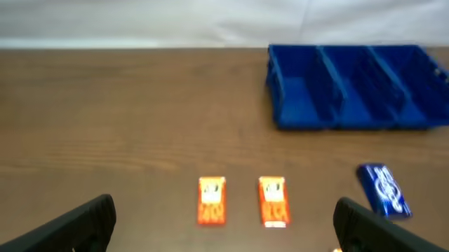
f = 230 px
Find any orange wrappers. Give the pixel, then the depth in centimeters.
column 212, row 200, 31.1 cm

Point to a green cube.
not in the image

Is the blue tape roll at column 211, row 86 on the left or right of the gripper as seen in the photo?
not visible

